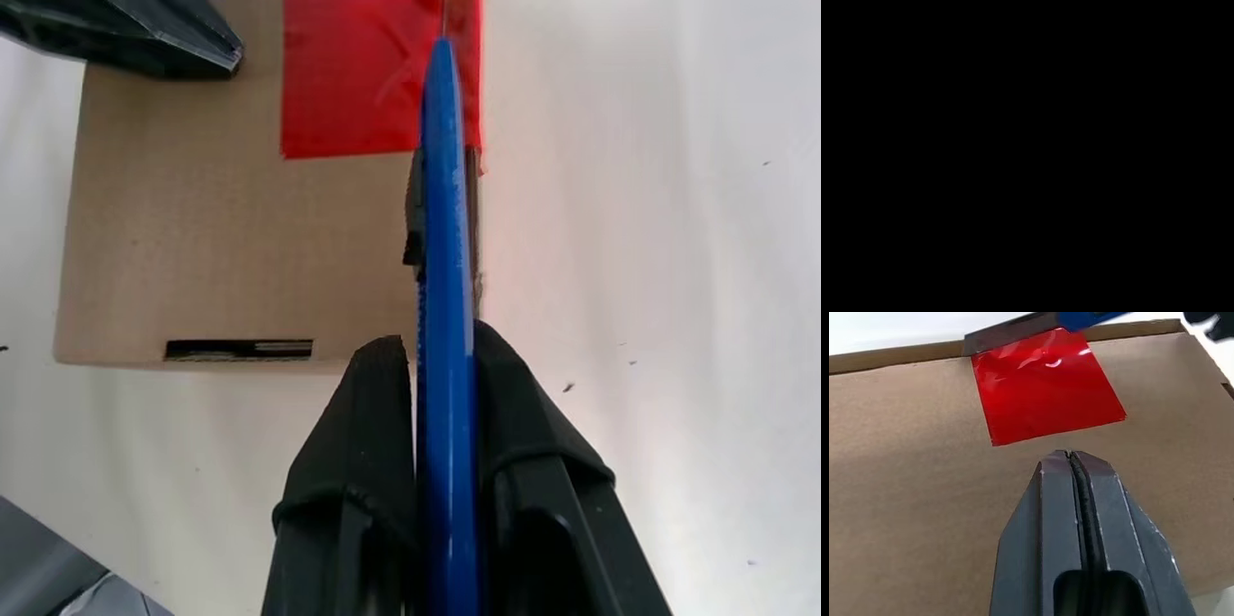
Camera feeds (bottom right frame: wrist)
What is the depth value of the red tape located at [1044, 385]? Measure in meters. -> 0.144m from the camera.
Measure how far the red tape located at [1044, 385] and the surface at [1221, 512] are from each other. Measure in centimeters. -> Around 8.1cm, point to point.
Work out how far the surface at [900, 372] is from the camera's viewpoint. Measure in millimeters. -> Close to 135mm.
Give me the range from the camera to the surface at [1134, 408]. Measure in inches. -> Roughly 5.5in from the viewpoint.
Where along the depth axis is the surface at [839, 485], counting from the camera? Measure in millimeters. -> 107mm from the camera.
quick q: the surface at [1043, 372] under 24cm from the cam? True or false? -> True.
